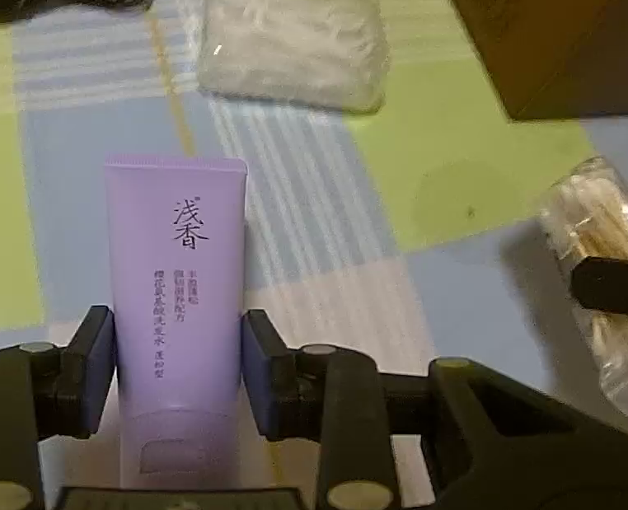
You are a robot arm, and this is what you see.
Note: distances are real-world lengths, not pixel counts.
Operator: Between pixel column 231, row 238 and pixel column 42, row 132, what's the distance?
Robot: 5.3 in.
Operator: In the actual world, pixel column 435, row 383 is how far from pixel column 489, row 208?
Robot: 7.9 in.
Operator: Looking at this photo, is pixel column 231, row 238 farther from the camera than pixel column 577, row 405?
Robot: No.
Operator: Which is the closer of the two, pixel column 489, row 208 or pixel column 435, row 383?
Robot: Pixel column 435, row 383.
